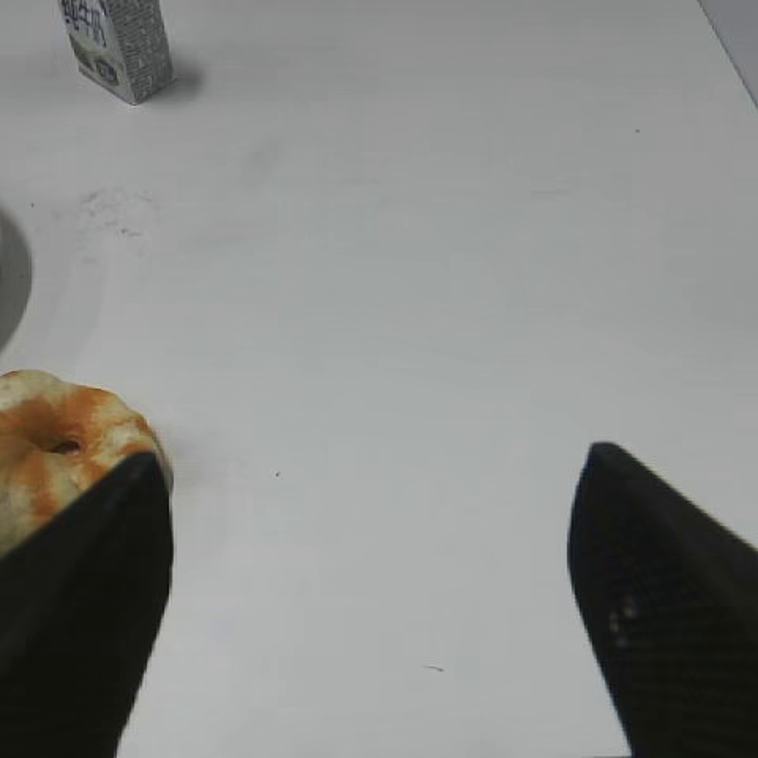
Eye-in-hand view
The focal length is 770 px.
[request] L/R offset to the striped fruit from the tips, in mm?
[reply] Left: 150 mm.
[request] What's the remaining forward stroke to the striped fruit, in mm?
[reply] Approx. 181 mm.
